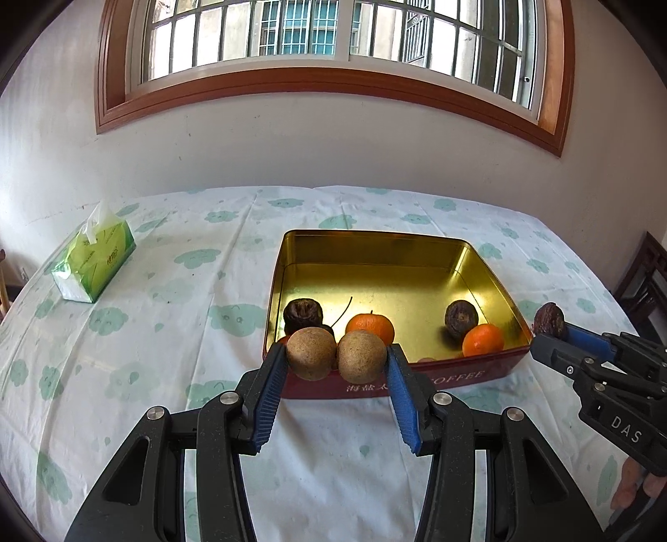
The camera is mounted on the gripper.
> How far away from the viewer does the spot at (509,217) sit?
About 54.1cm.
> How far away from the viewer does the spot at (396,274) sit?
About 31.8cm.
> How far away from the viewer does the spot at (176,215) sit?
About 41.5cm.
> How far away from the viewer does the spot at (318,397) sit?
About 18.5cm.
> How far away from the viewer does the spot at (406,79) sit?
About 46.6cm.
